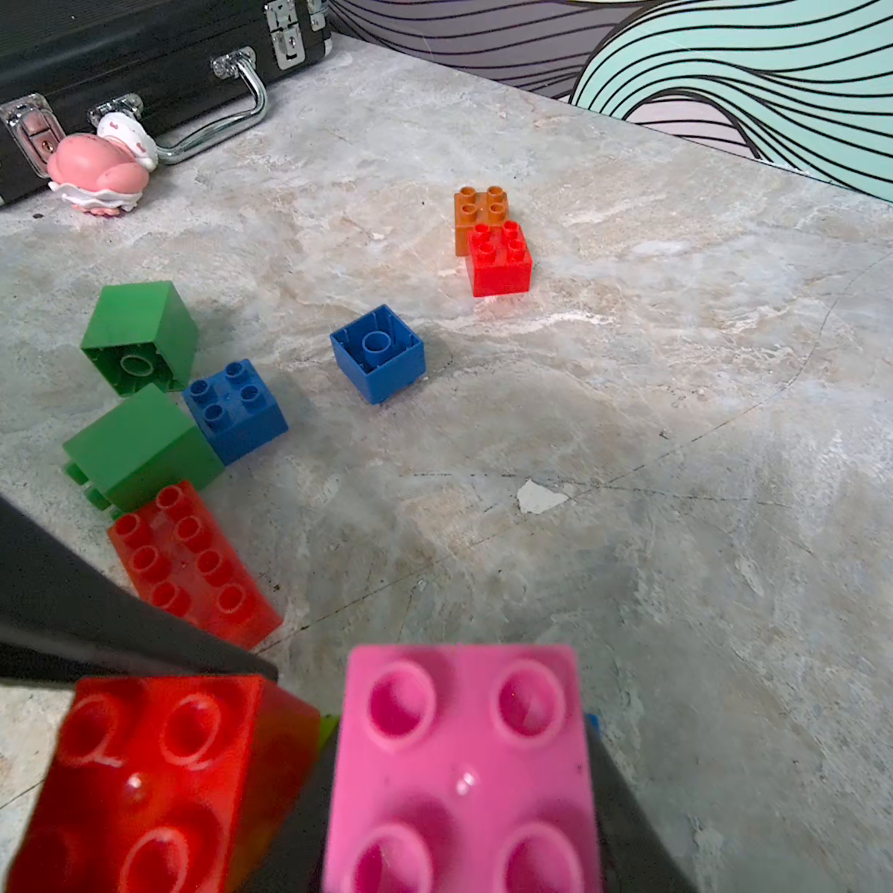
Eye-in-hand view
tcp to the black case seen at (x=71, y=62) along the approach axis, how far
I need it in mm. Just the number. 319
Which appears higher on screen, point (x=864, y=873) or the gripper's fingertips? The gripper's fingertips.
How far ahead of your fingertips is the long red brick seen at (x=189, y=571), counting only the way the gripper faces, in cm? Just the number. 8
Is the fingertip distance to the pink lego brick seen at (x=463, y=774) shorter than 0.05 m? Yes.
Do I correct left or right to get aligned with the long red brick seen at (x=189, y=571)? left
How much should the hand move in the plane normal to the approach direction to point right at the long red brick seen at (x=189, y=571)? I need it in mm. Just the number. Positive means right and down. [-95, 31]
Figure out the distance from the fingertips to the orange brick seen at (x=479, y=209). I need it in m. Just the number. 0.27
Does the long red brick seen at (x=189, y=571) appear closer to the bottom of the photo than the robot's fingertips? No.
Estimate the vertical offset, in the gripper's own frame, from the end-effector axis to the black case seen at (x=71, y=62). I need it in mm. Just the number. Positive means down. -146
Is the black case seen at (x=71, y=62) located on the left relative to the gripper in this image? Yes.
